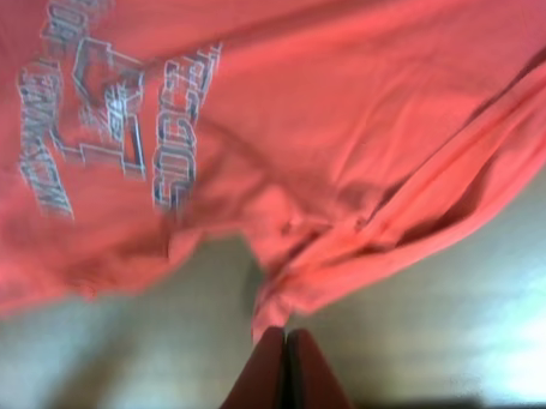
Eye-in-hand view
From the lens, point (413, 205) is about 36.4 centimetres away.
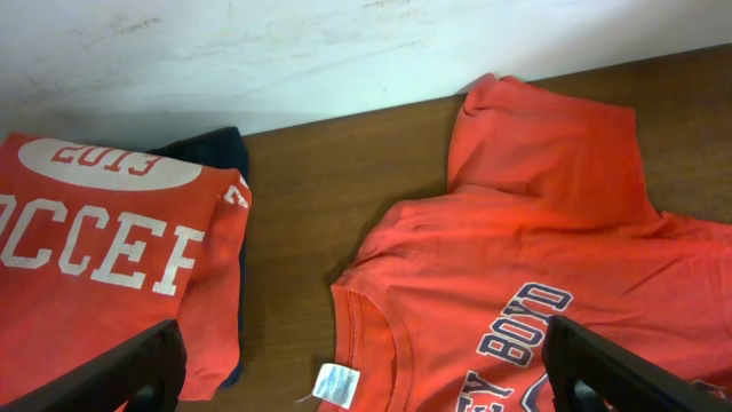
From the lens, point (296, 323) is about 36.5 centimetres away.
